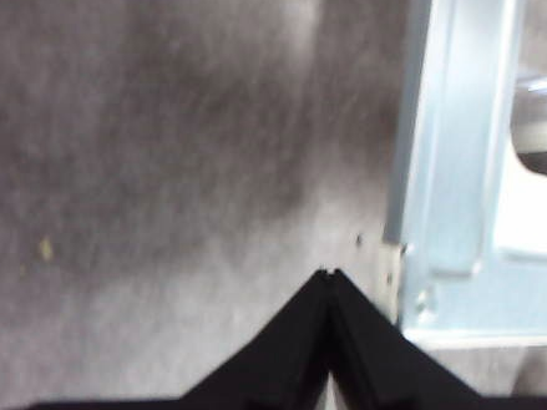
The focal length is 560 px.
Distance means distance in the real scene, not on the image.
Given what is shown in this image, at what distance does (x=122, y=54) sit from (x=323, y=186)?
6.5 centimetres

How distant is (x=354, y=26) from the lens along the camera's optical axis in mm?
161

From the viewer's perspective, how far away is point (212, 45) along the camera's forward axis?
0.460 feet

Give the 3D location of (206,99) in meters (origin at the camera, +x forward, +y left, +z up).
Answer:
(0.141, 0.017, 0.026)

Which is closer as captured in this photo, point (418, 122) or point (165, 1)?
point (418, 122)

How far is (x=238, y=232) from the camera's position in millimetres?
151

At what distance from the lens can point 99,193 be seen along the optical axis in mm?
132

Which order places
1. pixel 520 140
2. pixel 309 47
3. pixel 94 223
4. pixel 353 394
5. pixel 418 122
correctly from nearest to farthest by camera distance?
pixel 353 394 → pixel 418 122 → pixel 94 223 → pixel 309 47 → pixel 520 140

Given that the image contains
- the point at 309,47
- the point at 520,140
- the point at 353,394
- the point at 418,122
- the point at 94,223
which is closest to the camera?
the point at 353,394

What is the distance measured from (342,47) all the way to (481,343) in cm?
8.8

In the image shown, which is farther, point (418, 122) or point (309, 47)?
point (309, 47)

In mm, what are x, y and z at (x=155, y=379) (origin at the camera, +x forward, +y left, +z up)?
(145, 29, -43)

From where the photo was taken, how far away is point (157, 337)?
14.4cm

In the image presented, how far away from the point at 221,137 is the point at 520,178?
0.076 metres

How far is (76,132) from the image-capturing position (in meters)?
0.128

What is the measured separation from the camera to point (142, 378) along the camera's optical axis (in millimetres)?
143

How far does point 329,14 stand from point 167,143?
5.9 centimetres

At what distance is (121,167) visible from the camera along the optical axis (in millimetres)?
134

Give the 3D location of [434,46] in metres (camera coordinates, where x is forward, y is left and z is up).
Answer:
(0.112, -0.033, 0.033)

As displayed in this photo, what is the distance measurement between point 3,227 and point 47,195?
0.035ft

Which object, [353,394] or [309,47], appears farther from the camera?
[309,47]

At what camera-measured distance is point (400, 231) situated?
11.3cm

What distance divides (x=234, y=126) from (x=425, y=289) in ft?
0.209
